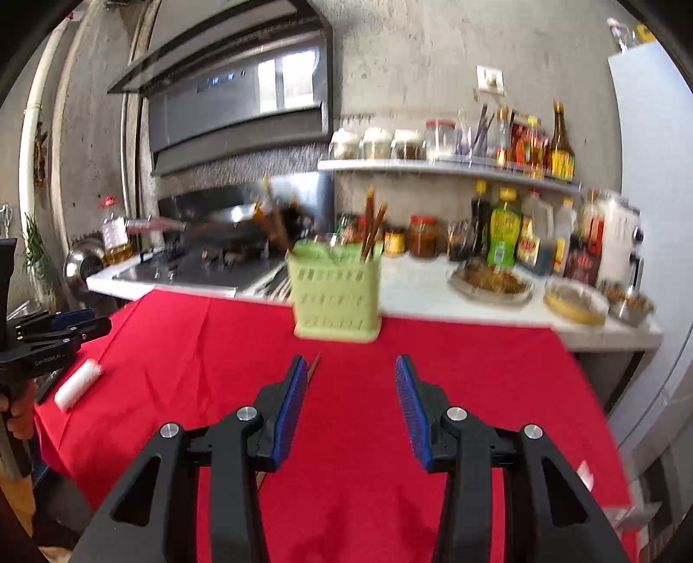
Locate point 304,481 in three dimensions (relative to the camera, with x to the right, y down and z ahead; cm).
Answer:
(-4.4, 17.8, 20.8)

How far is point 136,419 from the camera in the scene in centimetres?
24.2

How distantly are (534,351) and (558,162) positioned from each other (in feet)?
1.886

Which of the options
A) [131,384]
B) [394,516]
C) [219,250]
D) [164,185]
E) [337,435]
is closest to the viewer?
[394,516]

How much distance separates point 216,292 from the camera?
23.28 inches

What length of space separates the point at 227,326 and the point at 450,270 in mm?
591

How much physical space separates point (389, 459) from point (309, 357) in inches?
7.82

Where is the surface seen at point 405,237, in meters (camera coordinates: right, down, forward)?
(0.176, -0.184, 0.820)

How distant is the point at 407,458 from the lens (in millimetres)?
230

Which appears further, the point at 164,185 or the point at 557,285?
the point at 164,185

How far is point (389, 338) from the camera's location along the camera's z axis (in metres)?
0.427

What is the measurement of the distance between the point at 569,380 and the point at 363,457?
12.82 inches

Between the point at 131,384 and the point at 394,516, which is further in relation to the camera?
the point at 131,384

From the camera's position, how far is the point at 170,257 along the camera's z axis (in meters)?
0.860

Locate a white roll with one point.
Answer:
(78,383)

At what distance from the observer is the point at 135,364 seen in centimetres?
34.3

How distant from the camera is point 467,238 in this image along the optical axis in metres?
0.741

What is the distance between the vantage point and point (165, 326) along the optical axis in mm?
456
